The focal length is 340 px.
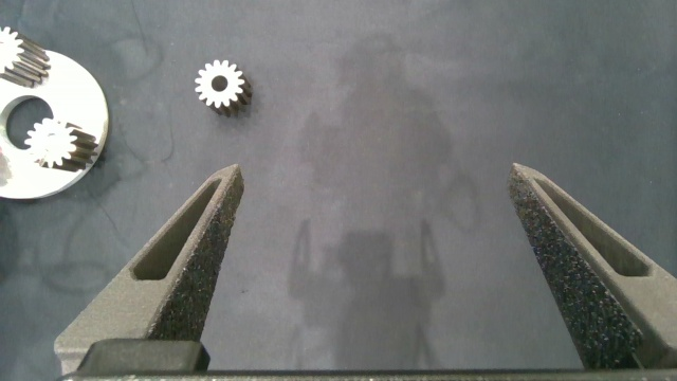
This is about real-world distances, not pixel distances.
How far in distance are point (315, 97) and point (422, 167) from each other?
0.379 feet

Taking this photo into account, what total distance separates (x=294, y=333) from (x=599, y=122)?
33.0 cm

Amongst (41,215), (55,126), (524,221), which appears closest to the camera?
(524,221)

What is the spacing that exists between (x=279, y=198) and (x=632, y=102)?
0.330 m

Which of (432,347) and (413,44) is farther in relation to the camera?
(413,44)

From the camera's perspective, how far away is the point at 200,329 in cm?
9.1

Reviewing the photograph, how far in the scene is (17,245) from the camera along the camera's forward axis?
30.4cm

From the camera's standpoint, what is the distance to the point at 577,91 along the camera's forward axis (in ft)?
1.021

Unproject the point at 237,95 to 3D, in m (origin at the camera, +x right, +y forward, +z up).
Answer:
(-0.090, 0.291, 0.081)

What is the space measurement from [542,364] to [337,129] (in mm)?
266

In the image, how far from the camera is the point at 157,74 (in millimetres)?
319

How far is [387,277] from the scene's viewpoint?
29.6 centimetres

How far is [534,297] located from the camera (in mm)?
293

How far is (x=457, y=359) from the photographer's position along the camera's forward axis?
0.288 m

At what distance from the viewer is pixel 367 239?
30.0 cm

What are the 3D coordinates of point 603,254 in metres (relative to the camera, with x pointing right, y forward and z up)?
(0.068, 0.090, -0.017)

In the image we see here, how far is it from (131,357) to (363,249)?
24.4 cm

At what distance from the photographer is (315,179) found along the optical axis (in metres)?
0.306

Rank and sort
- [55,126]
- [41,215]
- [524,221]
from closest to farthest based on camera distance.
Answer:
1. [524,221]
2. [55,126]
3. [41,215]

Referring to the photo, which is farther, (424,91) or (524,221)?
(424,91)

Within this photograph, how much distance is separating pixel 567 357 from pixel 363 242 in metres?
0.197

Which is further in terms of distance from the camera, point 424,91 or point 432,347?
point 424,91

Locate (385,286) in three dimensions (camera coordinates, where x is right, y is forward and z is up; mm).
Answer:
(36, 296, -82)
